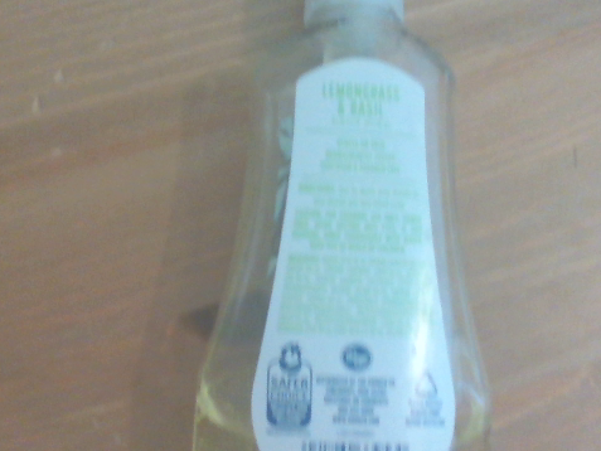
Prompt: Work out how much farther pixel (178, 447) lies from the camera than the bottle at (349, 284) does.
Response: approximately 3.4 cm

Prompt: How much distance separates the camera from pixel (544, 237)?
Response: approximately 22.6 cm

Prompt: Let me know the depth of pixel (45, 134).
Response: approximately 21.8 cm

Prompt: Pixel (116, 362) — depth?
Response: approximately 21.1 cm

Prompt: Please tell me the depth of pixel (349, 212) as seen from the camera.
Response: approximately 18.0 cm

Prompt: From the viewpoint of this shot, is pixel (352, 100) under 40 cm away? Reply YES or NO.
Response: YES

Prompt: Work out how far pixel (513, 103) is from the camera's viewpoint.
Response: approximately 23.1 cm

